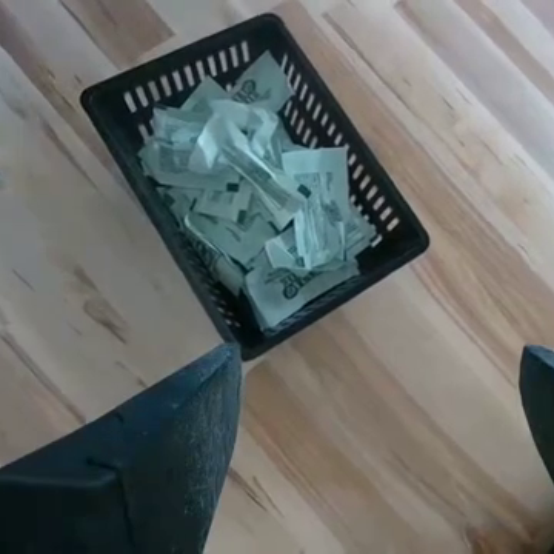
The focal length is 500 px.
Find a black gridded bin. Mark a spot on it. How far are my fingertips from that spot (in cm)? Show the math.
Where the fingertips would meet: at (390, 363), depth: about 10.9 cm
Black gridded bin: at (119, 100), depth: about 25.1 cm
Ahead = object depth - fingertip depth = 25.1 - 10.9 = 14.2 cm
Right of the fingertips: about -12.2 cm
Down from the fingertips: about -10.7 cm
Total distance = sqrt(ahead^2 + right^2 + down^2) = sqrt(14.2^2 + (-12.2)^2 + (-10.7)^2) = 21.6 cm
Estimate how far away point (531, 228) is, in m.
0.329
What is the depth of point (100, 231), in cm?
28.2
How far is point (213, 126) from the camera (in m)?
0.260
